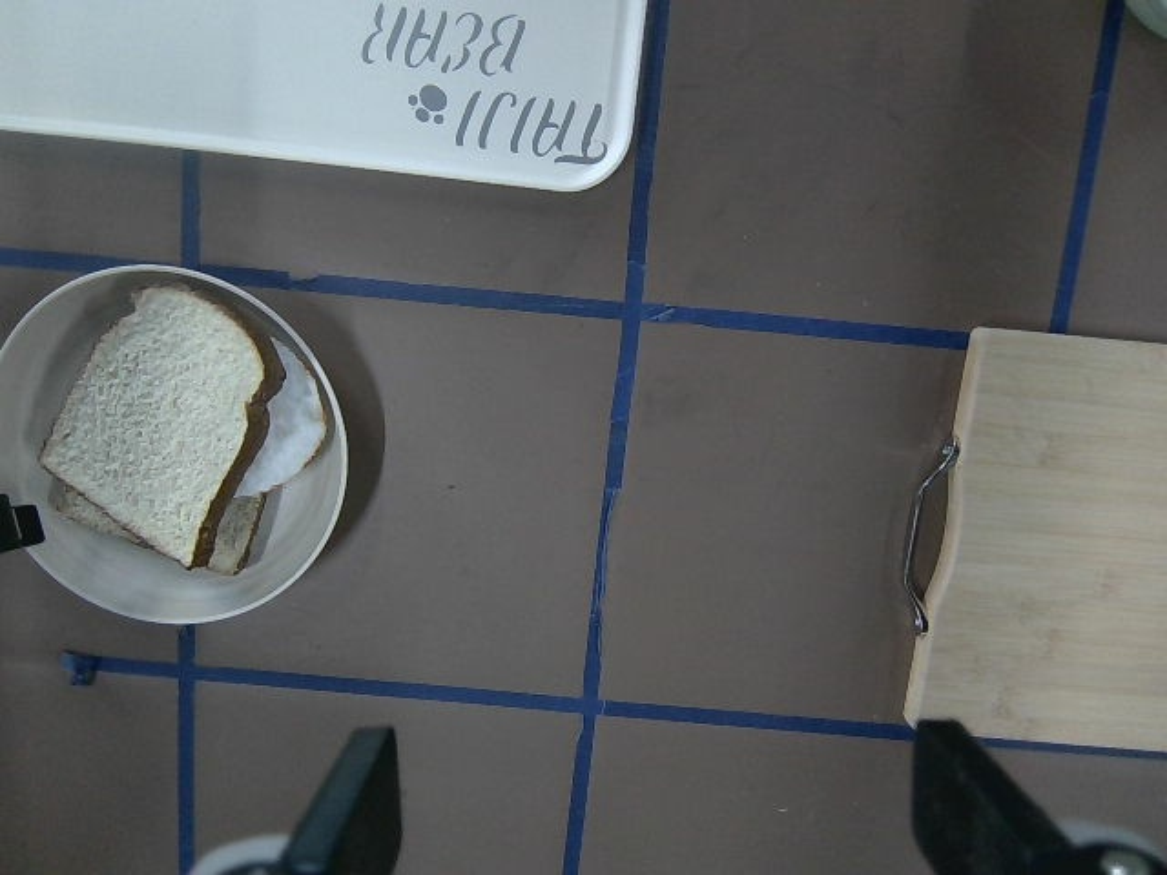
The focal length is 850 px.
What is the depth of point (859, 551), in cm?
49.0
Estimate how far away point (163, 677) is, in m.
0.508
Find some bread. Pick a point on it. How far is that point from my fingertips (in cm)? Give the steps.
Where the fingertips would meet: at (649, 742), depth: about 16.0 cm
Bread: at (159, 429), depth: about 43.8 cm
Forward = object depth - fingertip depth = 43.8 - 16.0 = 27.8 cm
Right of the fingertips: about -23.3 cm
Down from the fingertips: about -6.2 cm
Total distance = sqrt(forward^2 + right^2 + down^2) = sqrt(27.8^2 + (-23.3)^2 + (-6.2)^2) = 36.8 cm
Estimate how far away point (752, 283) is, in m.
0.462
